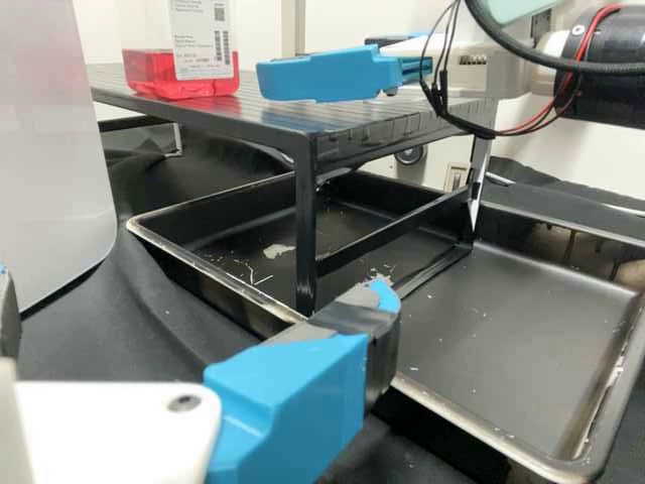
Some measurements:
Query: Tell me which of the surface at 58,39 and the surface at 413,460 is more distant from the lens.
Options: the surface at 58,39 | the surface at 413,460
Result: the surface at 58,39
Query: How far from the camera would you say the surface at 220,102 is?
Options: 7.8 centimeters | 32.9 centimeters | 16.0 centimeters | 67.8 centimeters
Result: 32.9 centimeters
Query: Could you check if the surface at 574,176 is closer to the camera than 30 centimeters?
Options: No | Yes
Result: No
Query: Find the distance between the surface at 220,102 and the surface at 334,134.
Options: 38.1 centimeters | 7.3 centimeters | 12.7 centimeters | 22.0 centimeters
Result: 12.7 centimeters
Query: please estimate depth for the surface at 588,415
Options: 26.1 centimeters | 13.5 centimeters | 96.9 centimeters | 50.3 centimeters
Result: 26.1 centimeters
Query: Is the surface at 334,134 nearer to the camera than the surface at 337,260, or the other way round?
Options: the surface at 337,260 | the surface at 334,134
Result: the surface at 334,134
